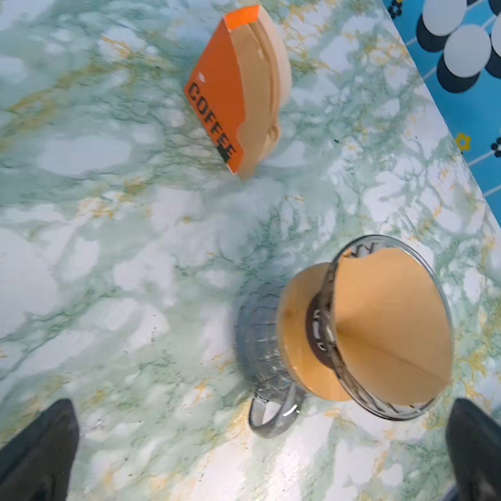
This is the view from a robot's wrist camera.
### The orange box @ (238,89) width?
11.3 cm.

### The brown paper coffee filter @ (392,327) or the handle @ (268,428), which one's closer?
The brown paper coffee filter.

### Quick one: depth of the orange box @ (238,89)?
36.5 cm.

